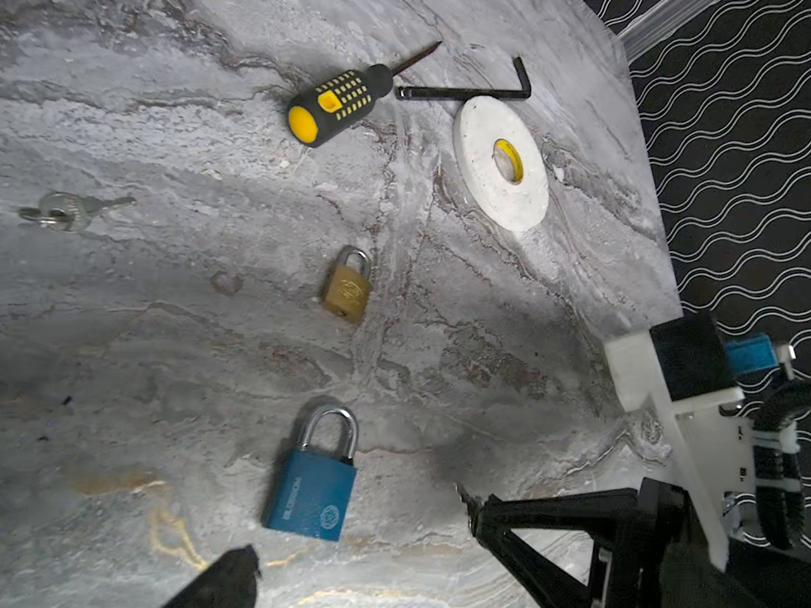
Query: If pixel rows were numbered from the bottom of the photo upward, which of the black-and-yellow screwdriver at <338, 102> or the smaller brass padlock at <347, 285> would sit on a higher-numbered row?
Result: The black-and-yellow screwdriver
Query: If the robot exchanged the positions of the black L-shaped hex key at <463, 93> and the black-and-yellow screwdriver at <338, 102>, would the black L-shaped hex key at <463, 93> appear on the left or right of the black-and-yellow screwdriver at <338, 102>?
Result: Left
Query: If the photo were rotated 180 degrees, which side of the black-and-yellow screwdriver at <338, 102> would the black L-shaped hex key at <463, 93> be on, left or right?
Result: Left
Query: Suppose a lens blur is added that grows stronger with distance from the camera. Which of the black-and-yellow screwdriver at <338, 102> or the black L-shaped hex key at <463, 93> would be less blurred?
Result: The black-and-yellow screwdriver
